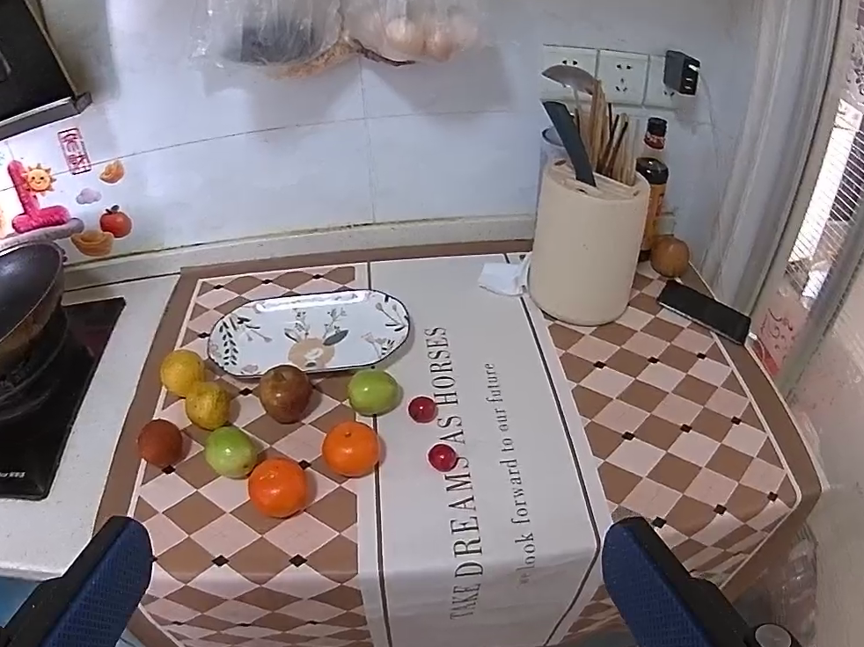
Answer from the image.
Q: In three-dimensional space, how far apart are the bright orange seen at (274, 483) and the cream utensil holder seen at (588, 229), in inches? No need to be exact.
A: 19 inches
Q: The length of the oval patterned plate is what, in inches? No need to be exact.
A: 11 inches
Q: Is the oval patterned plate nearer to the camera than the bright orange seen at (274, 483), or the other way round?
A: the bright orange
